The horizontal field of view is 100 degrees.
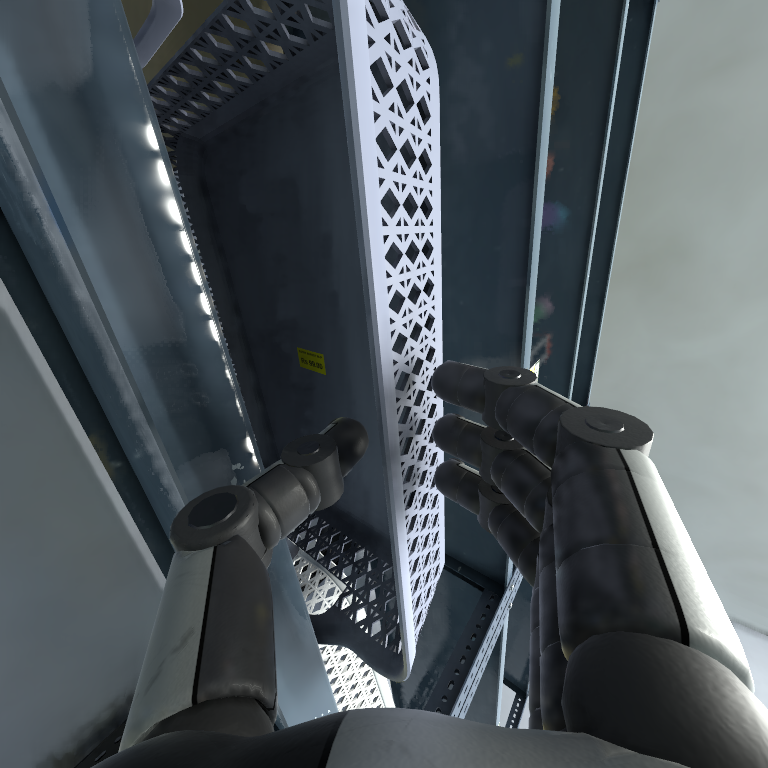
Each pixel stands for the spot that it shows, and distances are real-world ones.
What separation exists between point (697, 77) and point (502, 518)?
1.887 metres

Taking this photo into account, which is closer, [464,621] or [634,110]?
[464,621]

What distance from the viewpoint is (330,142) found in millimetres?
159

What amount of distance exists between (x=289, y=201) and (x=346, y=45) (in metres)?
0.138

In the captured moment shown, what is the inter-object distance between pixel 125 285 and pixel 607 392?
2044 mm

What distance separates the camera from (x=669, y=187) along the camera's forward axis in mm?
1289

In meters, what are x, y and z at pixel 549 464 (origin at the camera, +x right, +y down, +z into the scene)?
(0.041, 0.020, 0.080)

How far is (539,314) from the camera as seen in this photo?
786 mm

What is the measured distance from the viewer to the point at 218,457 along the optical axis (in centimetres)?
12.4

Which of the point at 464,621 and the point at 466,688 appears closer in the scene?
the point at 466,688

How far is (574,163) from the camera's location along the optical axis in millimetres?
642

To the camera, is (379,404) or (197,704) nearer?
(197,704)

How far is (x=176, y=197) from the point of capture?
9.9 cm

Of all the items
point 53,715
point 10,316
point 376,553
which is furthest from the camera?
point 53,715

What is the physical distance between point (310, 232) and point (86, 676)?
0.698 meters

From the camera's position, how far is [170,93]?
0.169m

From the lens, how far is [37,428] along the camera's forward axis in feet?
1.245

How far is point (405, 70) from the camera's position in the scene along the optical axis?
9.3cm

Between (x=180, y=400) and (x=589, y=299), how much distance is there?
48.89 inches

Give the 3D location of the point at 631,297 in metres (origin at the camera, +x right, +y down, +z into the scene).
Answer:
(1.153, -0.403, 1.492)

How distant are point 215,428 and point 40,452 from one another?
1.454 feet

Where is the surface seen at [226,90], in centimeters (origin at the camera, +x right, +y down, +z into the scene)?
(-8.1, -15.0, 16.4)

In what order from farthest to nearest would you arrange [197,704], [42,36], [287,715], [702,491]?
1. [702,491]
2. [287,715]
3. [42,36]
4. [197,704]
